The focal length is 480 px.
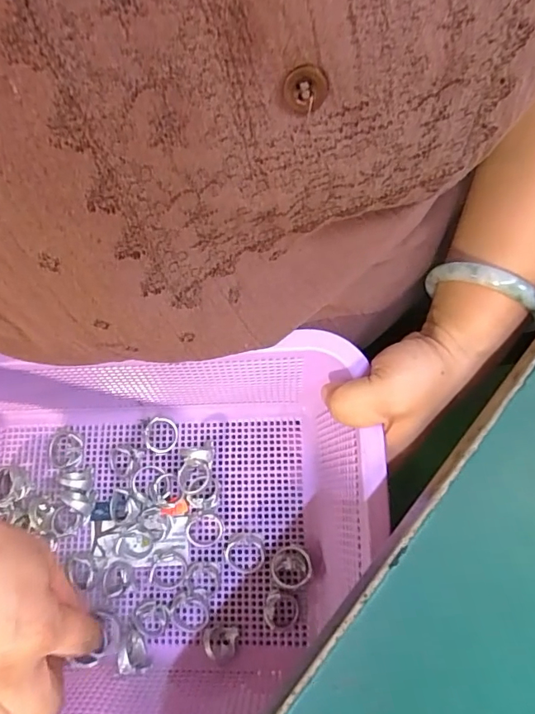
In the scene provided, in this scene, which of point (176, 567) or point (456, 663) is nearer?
point (456, 663)

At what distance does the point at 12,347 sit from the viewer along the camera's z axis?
0.732ft

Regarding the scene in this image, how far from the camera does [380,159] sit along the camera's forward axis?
16.2 centimetres

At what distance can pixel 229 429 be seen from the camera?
0.342 m

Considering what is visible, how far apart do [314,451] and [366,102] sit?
23.3cm

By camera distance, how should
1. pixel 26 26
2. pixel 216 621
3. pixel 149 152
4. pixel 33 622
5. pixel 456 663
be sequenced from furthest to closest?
pixel 216 621 → pixel 33 622 → pixel 456 663 → pixel 149 152 → pixel 26 26

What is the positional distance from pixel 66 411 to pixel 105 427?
31 mm

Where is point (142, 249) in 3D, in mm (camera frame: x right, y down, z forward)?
(-41, -35, 157)

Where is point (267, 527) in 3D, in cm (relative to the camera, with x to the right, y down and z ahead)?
(0.0, 11.4, 32.1)

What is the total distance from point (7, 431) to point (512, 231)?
0.356 m

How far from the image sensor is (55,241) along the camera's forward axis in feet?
0.480

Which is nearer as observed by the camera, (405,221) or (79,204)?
(79,204)

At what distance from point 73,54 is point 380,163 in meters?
0.098

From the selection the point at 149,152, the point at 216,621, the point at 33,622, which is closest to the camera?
the point at 149,152

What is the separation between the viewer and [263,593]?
1.006 feet

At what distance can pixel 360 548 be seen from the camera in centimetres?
25.0

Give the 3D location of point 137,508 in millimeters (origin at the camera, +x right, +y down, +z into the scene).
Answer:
(-87, 101, 320)

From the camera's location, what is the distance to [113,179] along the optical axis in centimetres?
13.5

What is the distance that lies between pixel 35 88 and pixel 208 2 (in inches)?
1.90

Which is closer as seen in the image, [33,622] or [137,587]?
[33,622]

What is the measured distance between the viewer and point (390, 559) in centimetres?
19.0

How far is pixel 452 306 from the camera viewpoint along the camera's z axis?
26.4 cm

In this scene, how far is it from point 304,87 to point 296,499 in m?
0.257
